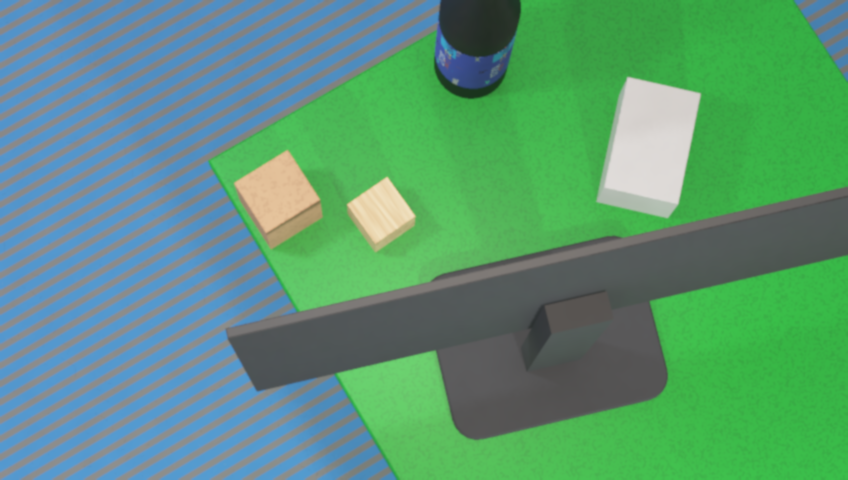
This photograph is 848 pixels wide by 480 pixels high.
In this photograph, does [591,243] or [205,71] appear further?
[205,71]

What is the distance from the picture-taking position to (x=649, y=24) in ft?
6.427

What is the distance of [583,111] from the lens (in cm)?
193.9

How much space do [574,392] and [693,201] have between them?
0.764 feet

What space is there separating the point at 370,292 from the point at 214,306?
25.63 inches

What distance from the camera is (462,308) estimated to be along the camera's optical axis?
5.015ft

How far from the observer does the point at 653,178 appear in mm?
1856

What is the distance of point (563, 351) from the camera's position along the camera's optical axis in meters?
1.771

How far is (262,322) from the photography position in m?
1.399

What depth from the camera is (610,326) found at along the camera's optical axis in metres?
1.888

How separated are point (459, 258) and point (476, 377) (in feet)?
0.404

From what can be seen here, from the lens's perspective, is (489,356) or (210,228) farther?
(210,228)

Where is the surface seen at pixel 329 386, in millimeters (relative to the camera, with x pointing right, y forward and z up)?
(-124, 2493, -193)

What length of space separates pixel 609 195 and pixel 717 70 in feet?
0.621

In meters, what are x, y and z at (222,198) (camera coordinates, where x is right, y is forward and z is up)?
(-0.270, 2.537, 0.056)

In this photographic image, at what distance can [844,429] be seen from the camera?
1.885 meters

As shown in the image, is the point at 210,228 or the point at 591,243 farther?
the point at 210,228

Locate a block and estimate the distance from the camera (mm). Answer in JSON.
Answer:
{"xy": [381, 214], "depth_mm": 1864}
